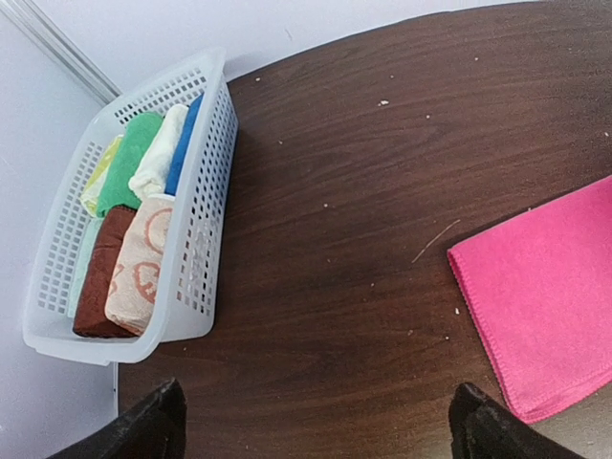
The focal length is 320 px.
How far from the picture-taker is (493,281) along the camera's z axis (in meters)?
0.215

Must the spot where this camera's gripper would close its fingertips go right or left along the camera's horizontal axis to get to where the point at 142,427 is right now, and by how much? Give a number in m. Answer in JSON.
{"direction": "left", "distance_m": 0.046}

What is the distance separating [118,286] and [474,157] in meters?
0.345

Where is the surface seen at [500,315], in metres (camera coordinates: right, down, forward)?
(0.137, 0.056, 0.205)

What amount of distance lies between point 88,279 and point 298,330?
0.224 meters

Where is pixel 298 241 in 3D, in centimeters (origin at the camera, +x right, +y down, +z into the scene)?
(-1.4, 0.2, 29.8)

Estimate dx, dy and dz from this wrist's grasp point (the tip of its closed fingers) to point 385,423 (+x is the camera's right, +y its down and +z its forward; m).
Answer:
(0.052, 0.083, 0.115)

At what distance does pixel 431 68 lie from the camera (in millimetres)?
334

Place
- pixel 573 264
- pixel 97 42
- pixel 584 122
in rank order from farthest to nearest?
pixel 97 42, pixel 584 122, pixel 573 264

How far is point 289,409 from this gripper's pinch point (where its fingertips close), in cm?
16.7

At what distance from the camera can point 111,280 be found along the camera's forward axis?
253 mm

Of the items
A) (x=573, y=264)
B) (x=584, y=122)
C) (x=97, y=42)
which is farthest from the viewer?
(x=97, y=42)

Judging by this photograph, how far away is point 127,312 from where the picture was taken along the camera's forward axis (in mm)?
239

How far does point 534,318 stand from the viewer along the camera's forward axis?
19.5cm

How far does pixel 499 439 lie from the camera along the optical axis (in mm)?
61

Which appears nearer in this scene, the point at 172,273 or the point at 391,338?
the point at 172,273

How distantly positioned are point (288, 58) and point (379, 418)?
1.568ft

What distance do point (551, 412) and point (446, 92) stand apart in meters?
0.323

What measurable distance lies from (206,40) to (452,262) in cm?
45.0

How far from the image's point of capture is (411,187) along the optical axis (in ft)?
0.917

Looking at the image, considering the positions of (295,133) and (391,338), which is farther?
(295,133)

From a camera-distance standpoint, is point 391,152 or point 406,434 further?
point 391,152

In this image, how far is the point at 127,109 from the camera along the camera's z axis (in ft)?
1.263

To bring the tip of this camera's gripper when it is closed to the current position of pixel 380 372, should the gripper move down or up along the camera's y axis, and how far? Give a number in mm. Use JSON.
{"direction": "down", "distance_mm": 48}

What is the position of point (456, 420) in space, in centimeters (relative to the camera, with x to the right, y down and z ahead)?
(4.6, 5.9, 8.6)

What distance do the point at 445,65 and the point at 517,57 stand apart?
0.098 m

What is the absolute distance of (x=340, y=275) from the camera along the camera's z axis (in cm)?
27.0
